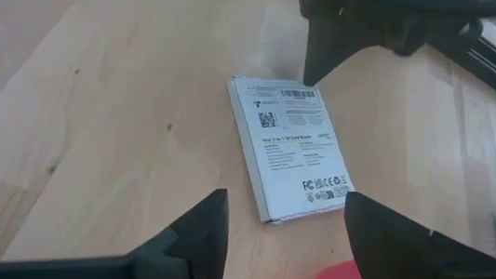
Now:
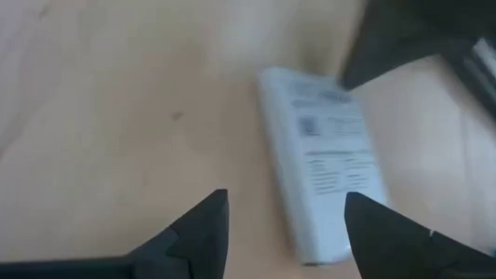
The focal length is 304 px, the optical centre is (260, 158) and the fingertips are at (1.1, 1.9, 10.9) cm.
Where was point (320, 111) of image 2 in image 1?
[279, 106]
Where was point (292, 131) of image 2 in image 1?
[251, 125]
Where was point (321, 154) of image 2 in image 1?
[277, 140]
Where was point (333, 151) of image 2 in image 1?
[290, 137]
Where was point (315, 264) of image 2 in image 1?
[270, 221]
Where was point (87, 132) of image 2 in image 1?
[109, 143]
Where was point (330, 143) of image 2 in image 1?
[287, 131]
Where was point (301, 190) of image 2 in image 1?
[259, 168]
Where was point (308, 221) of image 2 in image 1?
[265, 190]
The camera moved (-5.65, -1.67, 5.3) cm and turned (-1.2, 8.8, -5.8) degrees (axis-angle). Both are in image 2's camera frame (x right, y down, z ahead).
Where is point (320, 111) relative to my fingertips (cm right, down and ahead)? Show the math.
Match in image 1: (279, 106)
Lens distortion: small
Without the rotation = (279, 106) rotated by (1.2, -8.8, 5.8) degrees = (238, 99)
Parallax in x = 238 − 320 = -82 px
Pixels from centre = 238 − 260 = -22 px
Depth = (focal length × move right − pixels from centre × move ahead) / parallax = (304 × (-5.65) − (-22) × 5.3) / (-82) = (-1717.6 − (-116.6)) / (-82) = -1601 / (-82) = 19.5 cm
Right of the camera = (x − centre x) × depth / focal length = (320 − 260) × 19.5 / 304 = 3.8 cm
Down from the camera = (y − centre y) × depth / focal length = (111 − 158) × 19.5 / 304 = -3.0 cm
Offset = (right, down, depth) − fingertips = (3.8, -3.0, 19.5) − (1.1, 1.9, 10.9) = (2.7, -4.9, 8.6) cm
Would closing now pinch that exact spot? no
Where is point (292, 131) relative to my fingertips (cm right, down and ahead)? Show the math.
Match in image 1: (251, 125)
Lens distortion: small
Without the rotation = (251, 125) rotated by (1.2, -8.8, 5.8) degrees = (207, 115)
Parallax in x = 207 − 292 = -85 px
Pixels from centre = 207 − 260 = -53 px
Depth = (focal length × move right − pixels from centre × move ahead) / parallax = (304 × (-5.65) − (-53) × 5.3) / (-85) = (-1717.6 − (-280.9)) / (-85) = -1436.7 / (-85) = 16.9 cm
Right of the camera = (x − centre x) × depth / focal length = (292 − 260) × 16.9 / 304 = 1.8 cm
Down from the camera = (y − centre y) × depth / focal length = (131 − 158) × 16.9 / 304 = -1.5 cm
Offset = (right, down, depth) − fingertips = (1.8, -1.5, 16.9) − (1.1, 1.9, 10.9) = (0.7, -3.4, 6.0) cm
Would closing now pinch that exact spot? no
